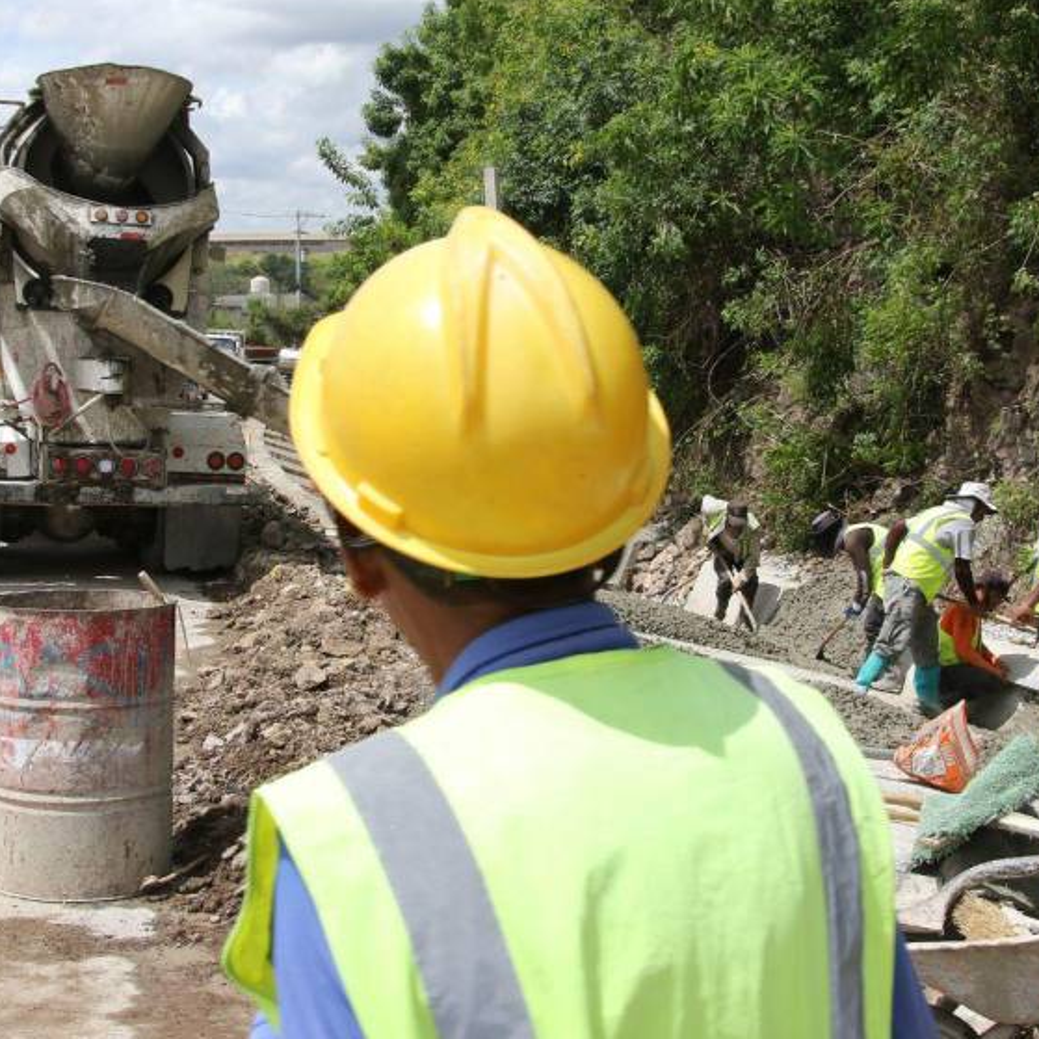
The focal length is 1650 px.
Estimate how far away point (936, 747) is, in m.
5.234
